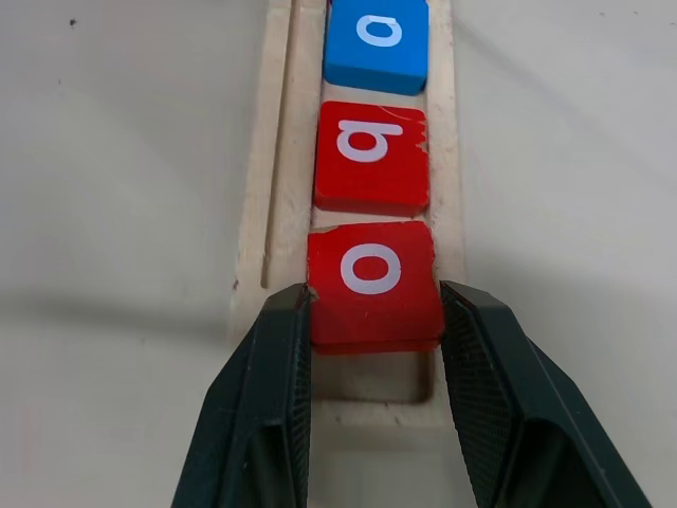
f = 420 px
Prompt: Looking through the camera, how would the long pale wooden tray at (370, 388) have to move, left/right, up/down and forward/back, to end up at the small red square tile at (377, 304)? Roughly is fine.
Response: Right by 0 cm, up by 2 cm, back by 1 cm.

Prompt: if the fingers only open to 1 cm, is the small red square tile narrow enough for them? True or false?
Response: False.

